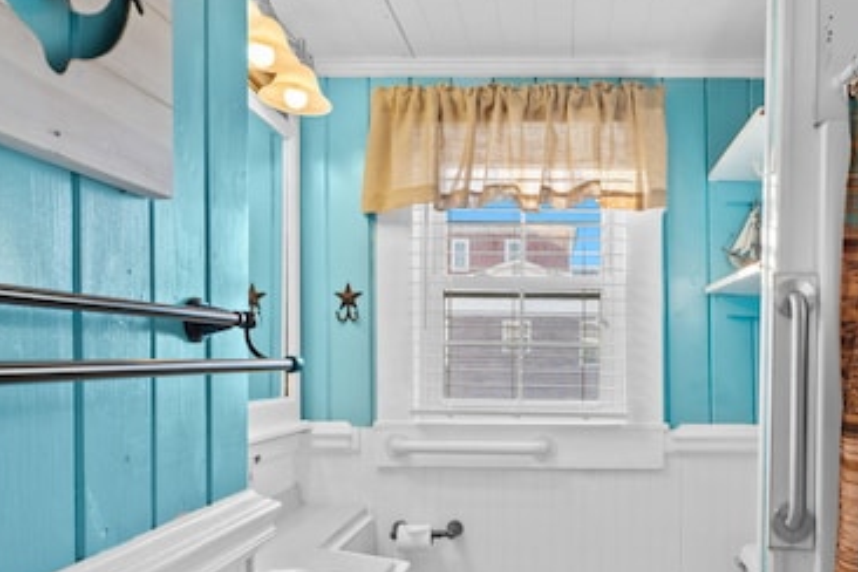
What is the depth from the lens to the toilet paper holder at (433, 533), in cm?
258.6
